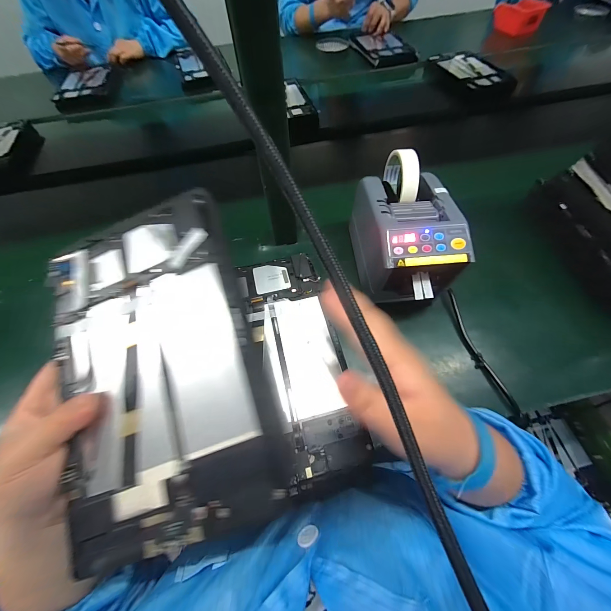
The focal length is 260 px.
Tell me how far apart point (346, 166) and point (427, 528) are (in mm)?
1435

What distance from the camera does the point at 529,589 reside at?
0.506 feet

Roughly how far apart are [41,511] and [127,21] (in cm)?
146.3

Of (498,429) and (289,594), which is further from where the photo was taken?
(498,429)

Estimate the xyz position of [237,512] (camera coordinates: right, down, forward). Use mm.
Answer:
(-39, 119, 150)

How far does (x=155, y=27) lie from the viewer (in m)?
0.928

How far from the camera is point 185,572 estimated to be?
0.211 m

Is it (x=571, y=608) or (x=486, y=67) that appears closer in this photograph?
(x=571, y=608)

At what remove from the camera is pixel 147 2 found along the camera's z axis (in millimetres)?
926

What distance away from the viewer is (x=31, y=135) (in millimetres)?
727

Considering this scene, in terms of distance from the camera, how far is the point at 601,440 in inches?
30.58

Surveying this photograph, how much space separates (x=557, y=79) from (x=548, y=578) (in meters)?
2.062

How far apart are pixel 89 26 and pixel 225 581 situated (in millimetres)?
1565

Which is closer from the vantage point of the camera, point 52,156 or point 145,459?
point 145,459

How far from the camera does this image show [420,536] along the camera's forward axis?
0.668 feet

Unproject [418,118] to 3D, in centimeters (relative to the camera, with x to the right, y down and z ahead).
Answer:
(48.5, -80.5, 112.3)

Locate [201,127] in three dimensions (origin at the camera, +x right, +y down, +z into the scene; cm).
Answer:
(-49.5, -85.0, 125.0)

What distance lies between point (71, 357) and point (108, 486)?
0.098 meters

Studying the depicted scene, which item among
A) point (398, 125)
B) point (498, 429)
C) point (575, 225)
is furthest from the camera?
point (398, 125)

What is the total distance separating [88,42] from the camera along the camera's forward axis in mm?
941

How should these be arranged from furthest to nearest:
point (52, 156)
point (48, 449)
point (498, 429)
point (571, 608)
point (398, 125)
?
point (398, 125)
point (52, 156)
point (498, 429)
point (48, 449)
point (571, 608)

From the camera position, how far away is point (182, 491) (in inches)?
6.31

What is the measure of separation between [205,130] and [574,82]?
5.915 feet
